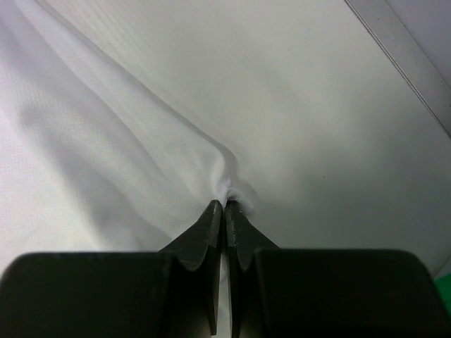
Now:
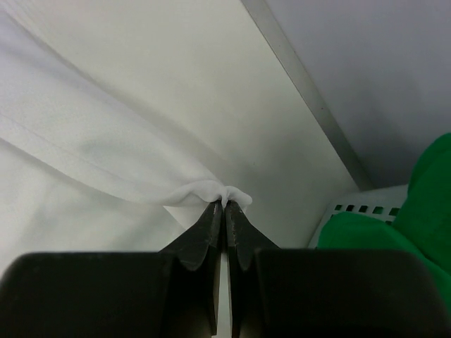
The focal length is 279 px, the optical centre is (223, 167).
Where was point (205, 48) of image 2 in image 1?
[261, 28]
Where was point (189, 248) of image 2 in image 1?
on the gripper
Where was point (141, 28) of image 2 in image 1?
[182, 11]
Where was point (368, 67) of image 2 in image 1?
out of view
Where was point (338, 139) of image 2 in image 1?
out of view
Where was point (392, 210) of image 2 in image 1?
out of view
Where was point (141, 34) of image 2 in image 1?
[181, 18]
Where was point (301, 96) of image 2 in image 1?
[412, 89]
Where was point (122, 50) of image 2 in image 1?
[158, 37]
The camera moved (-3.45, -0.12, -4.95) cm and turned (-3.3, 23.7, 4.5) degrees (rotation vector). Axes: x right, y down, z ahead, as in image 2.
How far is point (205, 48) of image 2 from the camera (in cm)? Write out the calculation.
Same point in image 1: (261, 28)
Lens distortion: small
Without the rotation = (261, 28) rotated by (3.3, -23.7, -4.5) degrees = (130, 3)
Parallax in x = 130 − 205 = -75 px
Pixels from centre = 130 − 223 = -93 px
Depth = (focal length × move right − pixels from centre × move ahead) / parallax = (279 × (-3.45) − (-93) × (-4.95)) / (-75) = (-962.55 − 460.35) / (-75) = -1422.9 / (-75) = 19.0 cm
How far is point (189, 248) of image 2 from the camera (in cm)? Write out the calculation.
Same point in image 1: it moves with the camera, so can't triangulate
Estimated depth ≈ 8.2 cm
